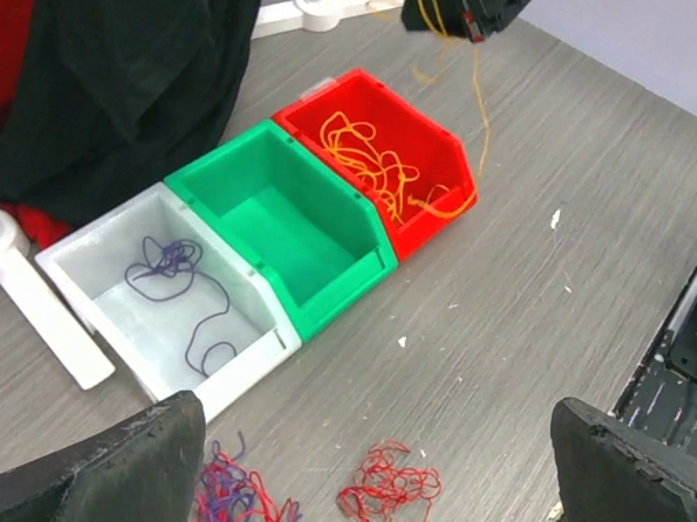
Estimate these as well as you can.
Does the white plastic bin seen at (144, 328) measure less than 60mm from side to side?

No

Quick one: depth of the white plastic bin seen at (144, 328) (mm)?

525

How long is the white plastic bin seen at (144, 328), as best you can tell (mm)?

185

